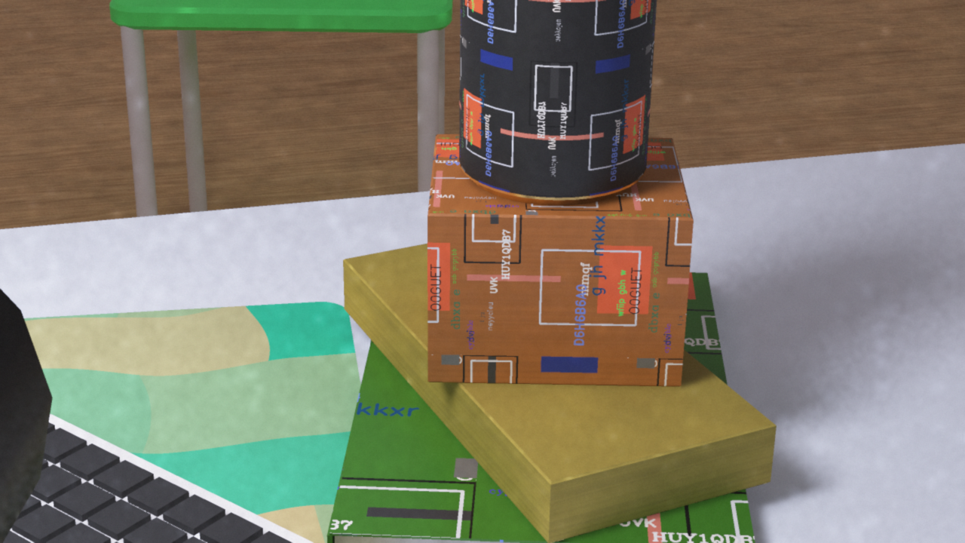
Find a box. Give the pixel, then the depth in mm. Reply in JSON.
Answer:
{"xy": [558, 280], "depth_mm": 623}

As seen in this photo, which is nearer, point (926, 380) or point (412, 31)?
point (926, 380)

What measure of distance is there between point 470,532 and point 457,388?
0.225 feet

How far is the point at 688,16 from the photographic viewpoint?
3607 millimetres

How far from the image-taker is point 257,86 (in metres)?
3.16

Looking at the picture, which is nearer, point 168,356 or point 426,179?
point 168,356

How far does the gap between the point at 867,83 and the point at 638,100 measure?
107.22 inches

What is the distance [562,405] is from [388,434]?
3.00 inches

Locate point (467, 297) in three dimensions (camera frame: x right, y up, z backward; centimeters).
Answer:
(-0.6, -1.0, -62.7)

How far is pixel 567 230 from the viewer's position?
614mm

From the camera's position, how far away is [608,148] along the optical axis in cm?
61.1

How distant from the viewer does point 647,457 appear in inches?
23.54

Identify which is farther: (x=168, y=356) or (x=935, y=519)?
(x=168, y=356)

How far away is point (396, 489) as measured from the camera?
24.59 inches

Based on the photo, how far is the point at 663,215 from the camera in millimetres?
614

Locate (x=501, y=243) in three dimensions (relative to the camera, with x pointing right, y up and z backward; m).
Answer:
(0.007, 0.010, -0.617)

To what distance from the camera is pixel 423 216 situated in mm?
879

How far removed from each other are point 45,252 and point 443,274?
295 mm
